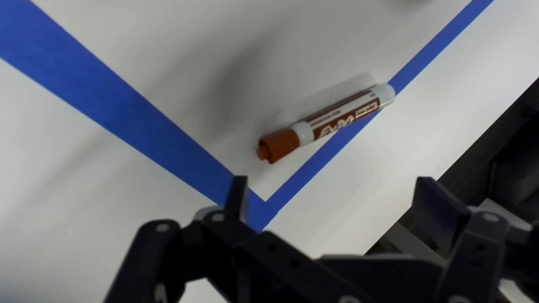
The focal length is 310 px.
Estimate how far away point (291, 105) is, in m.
0.208
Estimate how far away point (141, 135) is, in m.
0.162
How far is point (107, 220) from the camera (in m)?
0.177
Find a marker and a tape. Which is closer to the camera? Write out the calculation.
Marker: at (326, 123), depth ≈ 21.8 cm
Tape: at (126, 112), depth ≈ 15.1 cm
Comparison: 15.1 < 21.8
Answer: tape
